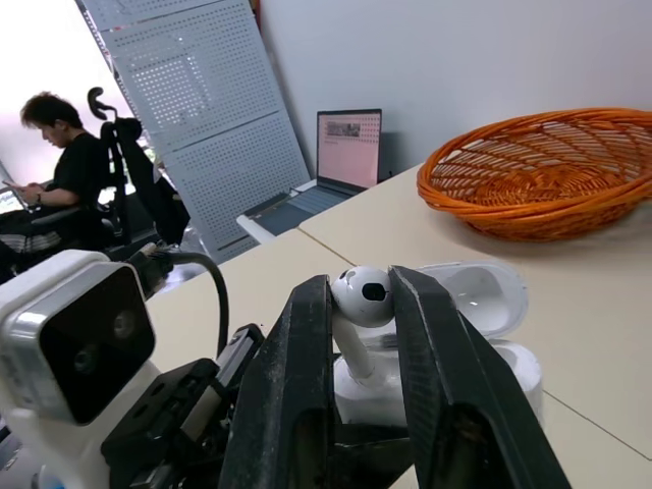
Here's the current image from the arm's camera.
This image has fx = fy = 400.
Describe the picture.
A black gripper holds a white earbud by its open case on a pale table, with an orange woven basket, a laptop, a perforated panel and a seated person beyond.
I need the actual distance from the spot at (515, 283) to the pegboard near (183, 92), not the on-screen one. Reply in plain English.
It's about 1384 millimeters.
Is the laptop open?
Yes, it's open.
